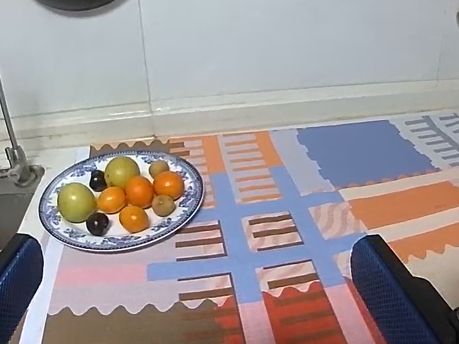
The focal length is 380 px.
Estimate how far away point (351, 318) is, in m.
0.29
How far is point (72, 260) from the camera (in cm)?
38.7
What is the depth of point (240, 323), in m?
0.31
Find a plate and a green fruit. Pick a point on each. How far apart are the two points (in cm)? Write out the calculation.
Plate: at (117, 240), depth ≈ 40.3 cm
Green fruit: at (77, 202), depth ≈ 43.6 cm
Gap across the image ≈ 6.7 cm
Depth gap = 43.6 - 40.3 = 3.3 cm
Total distance = sqrt(gap across the image^2 + depth gap^2) = sqrt(6.7^2 + 3.3^2) = 7.5 cm
